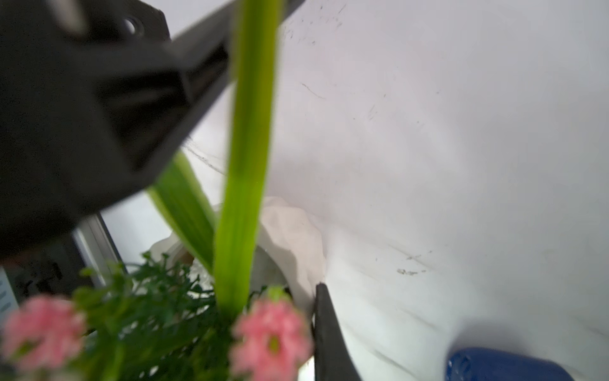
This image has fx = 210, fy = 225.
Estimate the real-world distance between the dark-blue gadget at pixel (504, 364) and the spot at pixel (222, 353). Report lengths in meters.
0.169 meters

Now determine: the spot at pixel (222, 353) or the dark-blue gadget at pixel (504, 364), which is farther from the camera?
I'd go with the dark-blue gadget at pixel (504, 364).

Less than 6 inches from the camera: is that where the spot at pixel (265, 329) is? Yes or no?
yes

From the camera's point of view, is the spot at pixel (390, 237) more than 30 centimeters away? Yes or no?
no

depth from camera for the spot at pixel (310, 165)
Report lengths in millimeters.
It's roughly 164 millimeters from the lens.

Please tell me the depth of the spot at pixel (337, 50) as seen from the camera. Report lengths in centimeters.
Close to 16.3 centimeters.

